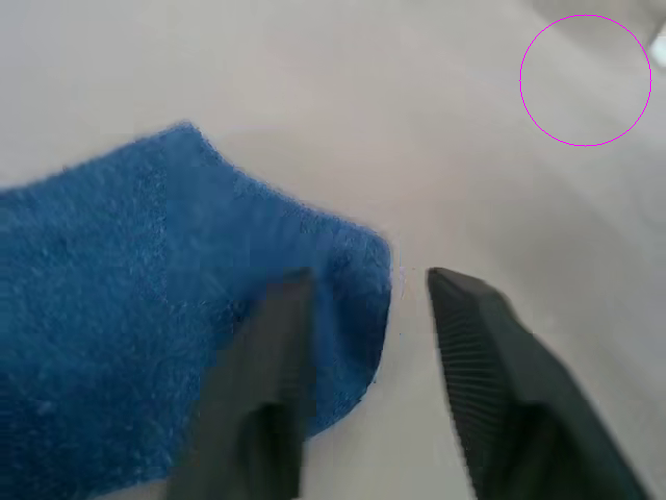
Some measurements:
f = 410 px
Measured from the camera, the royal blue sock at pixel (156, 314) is 3.6 inches away.
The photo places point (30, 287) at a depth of 3.4 inches.
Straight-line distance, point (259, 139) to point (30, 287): 2.9 inches.
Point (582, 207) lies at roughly 7.5 inches from the camera.
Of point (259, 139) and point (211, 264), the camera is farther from point (259, 139).
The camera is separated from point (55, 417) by 2.9 inches.
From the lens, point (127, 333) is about 3.4 inches away.
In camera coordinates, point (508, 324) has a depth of 2.9 inches.
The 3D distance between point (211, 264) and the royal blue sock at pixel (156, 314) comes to 0.7 inches.
